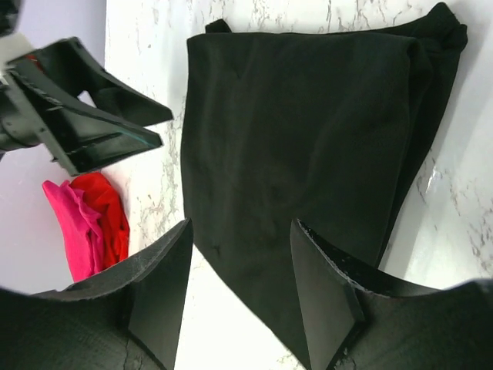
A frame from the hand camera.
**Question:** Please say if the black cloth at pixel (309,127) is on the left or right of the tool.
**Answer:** right

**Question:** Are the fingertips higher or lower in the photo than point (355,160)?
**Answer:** lower

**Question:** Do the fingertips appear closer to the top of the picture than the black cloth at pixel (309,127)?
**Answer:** no

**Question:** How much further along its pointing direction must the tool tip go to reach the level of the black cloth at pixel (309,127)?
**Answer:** 7.0 centimetres

